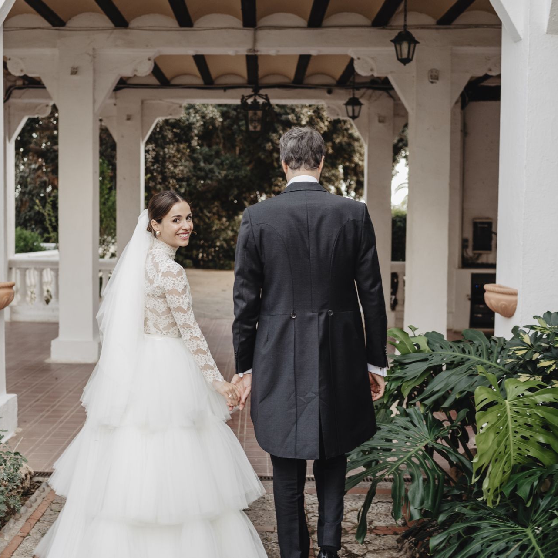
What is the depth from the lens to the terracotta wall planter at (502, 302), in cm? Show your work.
Edges: (484, 300), (517, 300)
Physical span across the view: about 21.8 cm
Span in the image = 517 - 484 = 33 px
Focal length: about 710 px
Distance = focal length * physical span / span in the image = 710 * 21.8 / 33 = 469.0 cm
